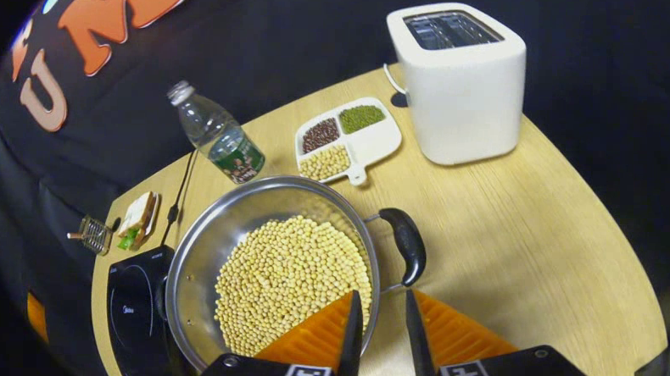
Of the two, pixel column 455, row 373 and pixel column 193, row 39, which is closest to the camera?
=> pixel column 455, row 373
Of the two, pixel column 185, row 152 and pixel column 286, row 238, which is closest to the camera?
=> pixel column 286, row 238
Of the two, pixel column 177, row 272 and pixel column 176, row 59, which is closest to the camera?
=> pixel column 177, row 272
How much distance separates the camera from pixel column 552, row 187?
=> approximately 22.3 centimeters
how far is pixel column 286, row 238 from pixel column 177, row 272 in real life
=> approximately 15.8 centimeters
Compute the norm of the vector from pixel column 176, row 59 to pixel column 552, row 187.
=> approximately 73.5 centimeters
